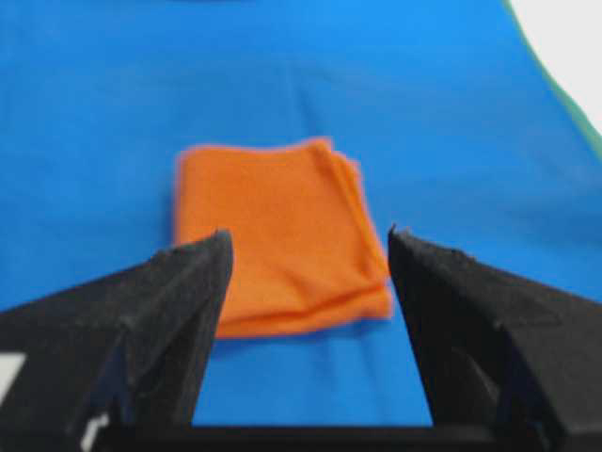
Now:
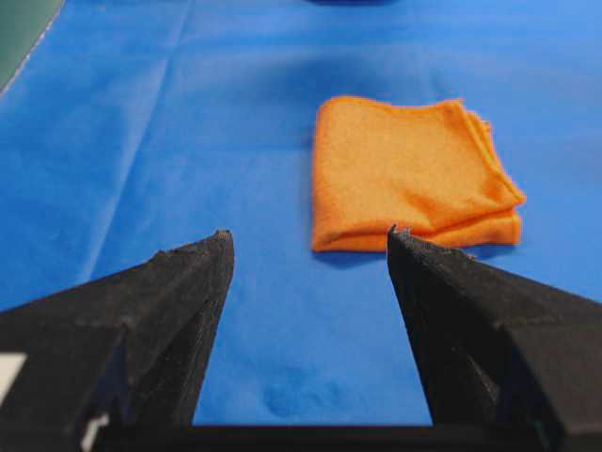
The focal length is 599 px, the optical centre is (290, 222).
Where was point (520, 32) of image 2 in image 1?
[388, 37]
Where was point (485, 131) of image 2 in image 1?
[354, 177]
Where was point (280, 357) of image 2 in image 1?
out of view
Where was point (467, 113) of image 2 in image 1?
[334, 156]
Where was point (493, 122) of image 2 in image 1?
[363, 159]
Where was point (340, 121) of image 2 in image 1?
[203, 181]
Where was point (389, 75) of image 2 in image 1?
[255, 101]
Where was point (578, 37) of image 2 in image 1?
[444, 42]
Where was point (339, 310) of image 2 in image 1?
[216, 413]
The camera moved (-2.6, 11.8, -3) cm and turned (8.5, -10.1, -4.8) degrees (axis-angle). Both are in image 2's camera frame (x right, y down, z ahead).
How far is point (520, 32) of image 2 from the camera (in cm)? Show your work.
Same point in image 1: (388, 37)
Lens distortion: small
With the camera's turn undone = (388, 37) rotated by (-8.5, 10.1, 4.8) degrees = (508, 138)
Shift in y = 138 − 32 = 106 px
Pixels from centre = 138 − 222 = -84 px
Depth = (focal length × move down − pixels from centre × move ahead) ÷ shift = (599 × 11.8 − (-84) × (-3)) ÷ 106 = (7068.2 − 252) ÷ 106 = 6816.2 ÷ 106 = 64.3 cm
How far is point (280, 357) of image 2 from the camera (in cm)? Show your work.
Same point in image 1: out of view, so can't triangulate
Depth by eye ≈ 37.2 cm
